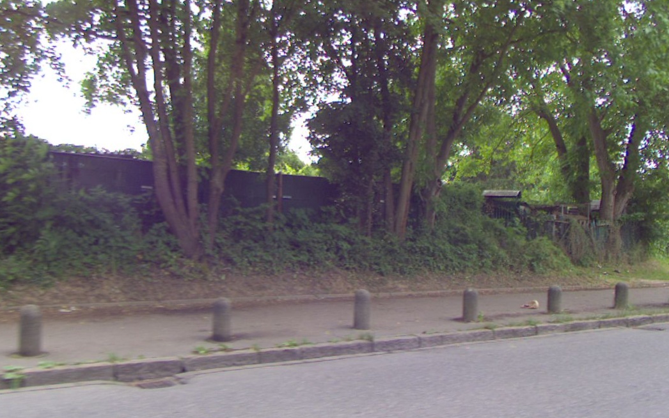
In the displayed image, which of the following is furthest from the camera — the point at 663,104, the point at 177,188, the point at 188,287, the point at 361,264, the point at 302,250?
the point at 663,104

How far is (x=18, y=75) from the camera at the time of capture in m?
13.5

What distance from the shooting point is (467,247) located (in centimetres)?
1813

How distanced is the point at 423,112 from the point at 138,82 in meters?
9.26

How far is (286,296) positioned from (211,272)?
158cm

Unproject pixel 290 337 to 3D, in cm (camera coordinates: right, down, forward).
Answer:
(-59, 162, 823)

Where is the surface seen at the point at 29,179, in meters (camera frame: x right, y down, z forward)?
(-5.16, -0.49, 10.07)

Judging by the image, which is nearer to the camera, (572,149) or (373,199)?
(373,199)

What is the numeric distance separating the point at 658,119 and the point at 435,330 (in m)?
16.5

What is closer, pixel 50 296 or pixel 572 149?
pixel 50 296

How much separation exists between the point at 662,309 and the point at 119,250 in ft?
37.1

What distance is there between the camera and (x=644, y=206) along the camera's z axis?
28.9 m

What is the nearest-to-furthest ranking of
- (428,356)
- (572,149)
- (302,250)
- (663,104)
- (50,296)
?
1. (428,356)
2. (50,296)
3. (302,250)
4. (663,104)
5. (572,149)

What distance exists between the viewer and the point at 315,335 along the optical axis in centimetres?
856

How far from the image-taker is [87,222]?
11.5m

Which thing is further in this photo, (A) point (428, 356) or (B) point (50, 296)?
(B) point (50, 296)

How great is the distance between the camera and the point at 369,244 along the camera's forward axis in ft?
51.8

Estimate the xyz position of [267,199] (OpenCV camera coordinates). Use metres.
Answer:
(-1.51, -0.20, 13.96)

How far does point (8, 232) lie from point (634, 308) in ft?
40.9

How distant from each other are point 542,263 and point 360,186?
6.70m

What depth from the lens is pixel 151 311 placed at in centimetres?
963

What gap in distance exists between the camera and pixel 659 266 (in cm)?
2716

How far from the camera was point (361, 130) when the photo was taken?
15.3 m
